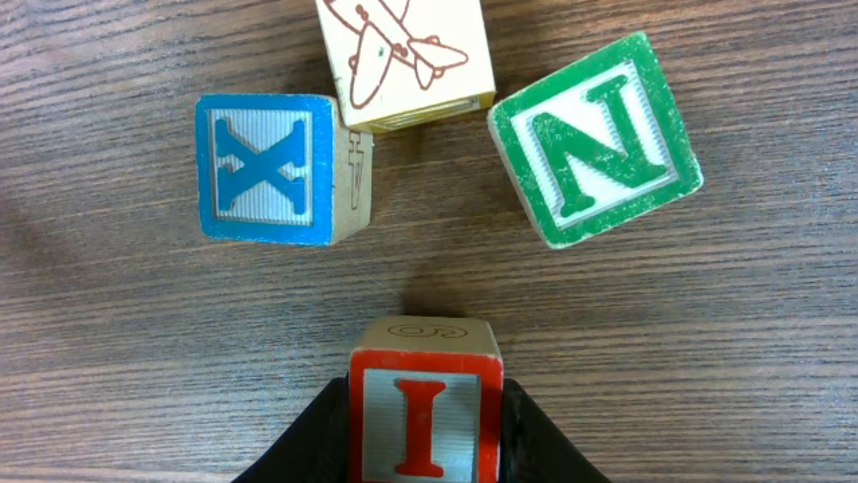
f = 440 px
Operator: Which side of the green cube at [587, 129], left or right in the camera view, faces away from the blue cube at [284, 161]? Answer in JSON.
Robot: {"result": "right"}
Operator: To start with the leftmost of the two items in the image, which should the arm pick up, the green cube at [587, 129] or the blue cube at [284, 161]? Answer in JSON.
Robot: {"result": "the blue cube"}
